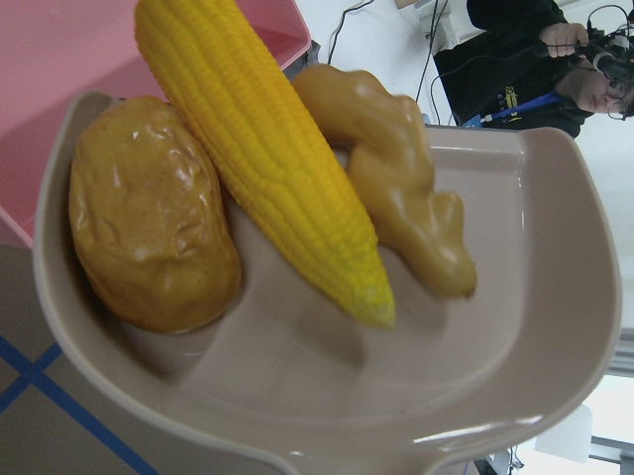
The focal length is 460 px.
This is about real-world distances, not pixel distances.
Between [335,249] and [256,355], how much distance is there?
2.36 inches

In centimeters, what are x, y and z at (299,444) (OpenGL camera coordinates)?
(-0.7, -8.0, -18.0)

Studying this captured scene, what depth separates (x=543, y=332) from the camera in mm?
204

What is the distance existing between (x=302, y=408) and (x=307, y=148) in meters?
0.11

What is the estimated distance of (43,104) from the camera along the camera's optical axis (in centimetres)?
34.7

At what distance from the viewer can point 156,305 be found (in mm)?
164

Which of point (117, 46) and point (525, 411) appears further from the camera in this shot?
point (117, 46)

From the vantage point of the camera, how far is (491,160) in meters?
0.24

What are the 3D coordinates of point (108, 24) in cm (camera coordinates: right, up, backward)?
(-17.7, 18.3, -38.9)

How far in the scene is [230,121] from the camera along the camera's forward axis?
0.17 metres

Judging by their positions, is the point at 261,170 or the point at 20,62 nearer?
the point at 261,170

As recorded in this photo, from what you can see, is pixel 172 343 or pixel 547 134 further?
pixel 547 134

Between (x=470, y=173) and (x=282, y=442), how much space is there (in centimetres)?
15.4

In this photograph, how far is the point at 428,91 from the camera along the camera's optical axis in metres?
1.14

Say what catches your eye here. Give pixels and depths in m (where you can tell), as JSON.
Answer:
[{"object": "yellow corn cob", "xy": [268, 157], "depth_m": 0.174}, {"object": "tan ginger root", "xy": [396, 168]}]

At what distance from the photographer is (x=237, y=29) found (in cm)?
17.4

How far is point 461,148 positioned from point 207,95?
0.13 meters

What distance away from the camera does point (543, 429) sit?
0.592 feet
